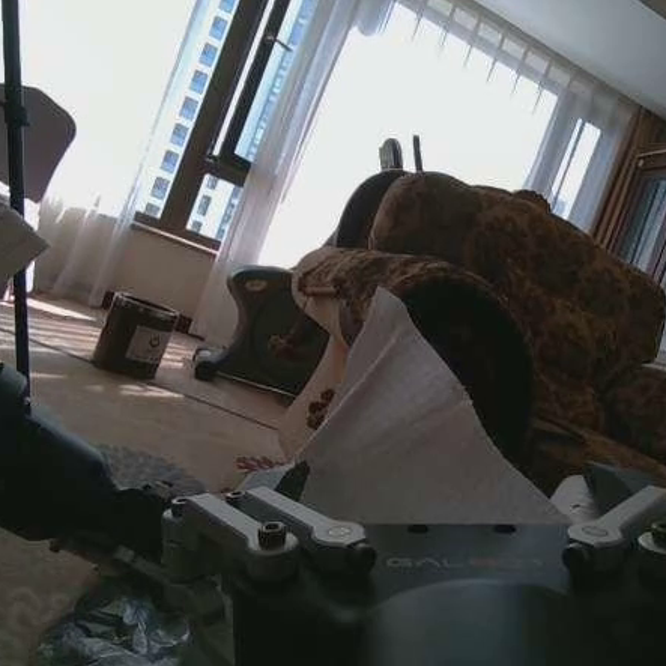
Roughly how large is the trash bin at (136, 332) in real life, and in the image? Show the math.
True span ≈ 26.5 cm
Opposite edges: (122, 374), (147, 301)
Span in the image = sqrt((147 - 122)^2 + (374 - 301)^2) = 77 px
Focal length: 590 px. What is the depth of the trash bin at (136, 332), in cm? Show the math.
Depth = focal length * true span / span in the image = 590 * 26.5 / 77 = 203.1 cm
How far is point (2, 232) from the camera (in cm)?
26.5
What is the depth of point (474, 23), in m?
3.341
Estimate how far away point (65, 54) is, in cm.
275.8
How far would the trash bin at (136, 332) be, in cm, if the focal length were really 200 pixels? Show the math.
Depth = focal length * true span / span in the image = 200 * 26.5 / 77 = 68.8 cm
